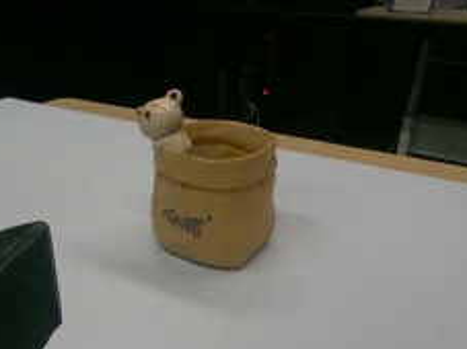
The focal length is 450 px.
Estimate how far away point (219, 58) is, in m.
1.571
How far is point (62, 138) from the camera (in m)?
0.505
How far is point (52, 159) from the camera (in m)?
0.454
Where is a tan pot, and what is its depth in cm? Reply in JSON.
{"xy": [214, 200], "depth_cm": 26.3}
